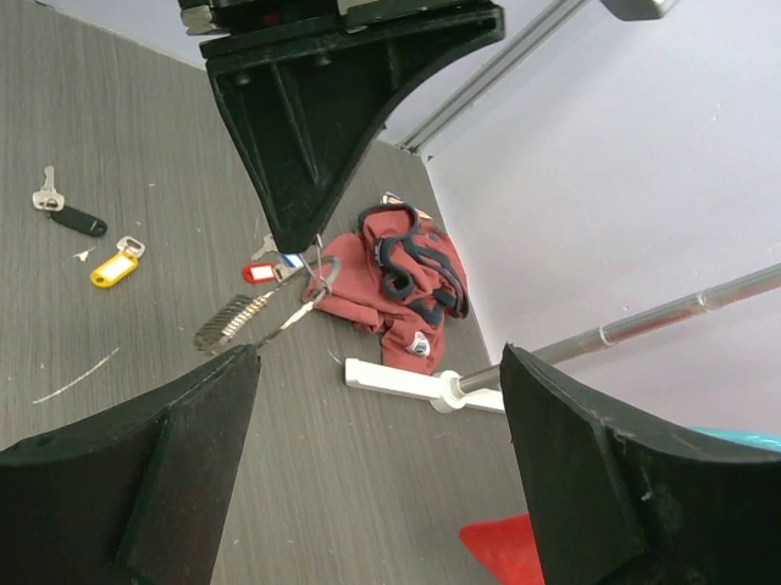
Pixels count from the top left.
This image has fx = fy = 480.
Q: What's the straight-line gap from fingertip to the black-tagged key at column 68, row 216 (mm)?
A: approximately 434mm
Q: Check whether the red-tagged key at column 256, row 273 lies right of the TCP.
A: no
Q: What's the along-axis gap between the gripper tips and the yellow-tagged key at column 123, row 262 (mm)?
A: approximately 242mm
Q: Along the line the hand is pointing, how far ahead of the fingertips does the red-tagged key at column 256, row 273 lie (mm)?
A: approximately 306mm
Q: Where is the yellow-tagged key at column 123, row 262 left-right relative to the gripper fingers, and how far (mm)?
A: left by 252mm
